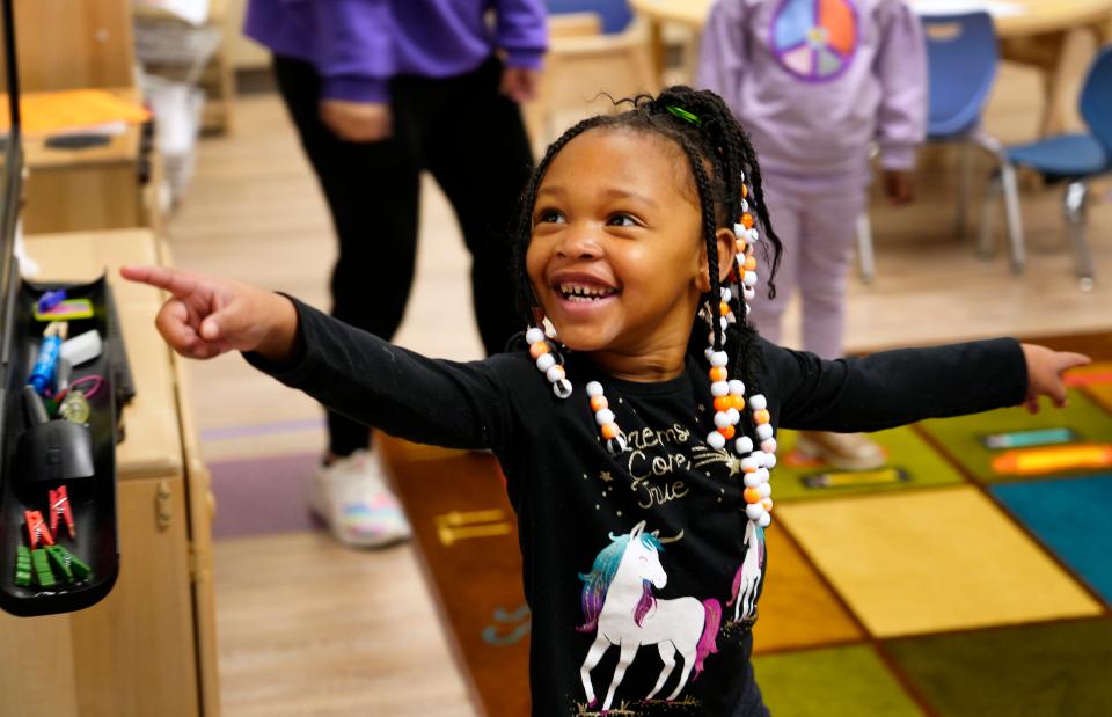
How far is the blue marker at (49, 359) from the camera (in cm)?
187.6
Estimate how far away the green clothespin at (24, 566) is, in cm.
138.4
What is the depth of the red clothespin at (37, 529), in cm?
145.1
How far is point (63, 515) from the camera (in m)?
1.495
